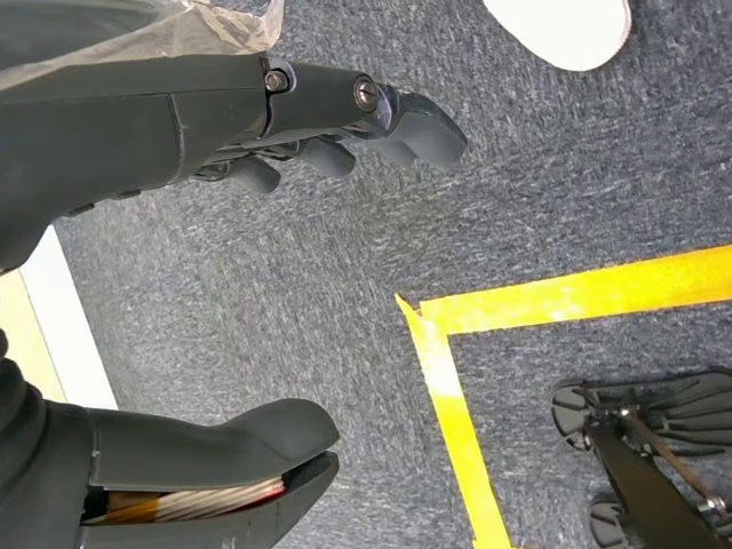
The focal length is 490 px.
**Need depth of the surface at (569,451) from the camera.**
I'd estimate 749 mm.

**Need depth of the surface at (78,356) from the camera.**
I'd estimate 1630 mm.

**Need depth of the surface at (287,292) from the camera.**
I'd estimate 1014 mm.

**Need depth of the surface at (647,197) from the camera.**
I'd estimate 602 mm.

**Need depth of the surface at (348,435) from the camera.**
I'd estimate 1022 mm.

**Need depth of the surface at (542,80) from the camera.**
I'd estimate 631 mm.

